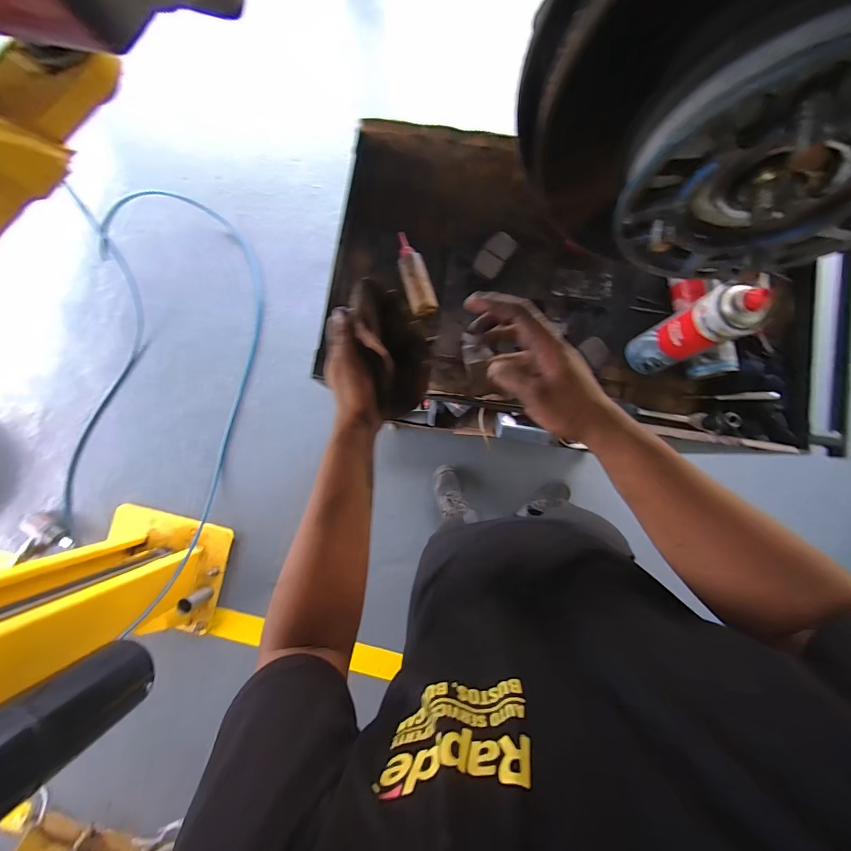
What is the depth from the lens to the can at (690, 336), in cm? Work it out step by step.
Edges: (638, 373), (769, 288)
Real size across the line of sight ≈ 22.4 cm
Size in the image = √((769 − 638)² + (373 − 288)²) = 156 px
Focal length ≈ 360 px
Distance from the camera = focal length × real size / size in the image = 360 × 22.4 / 156 = 51.7 cm
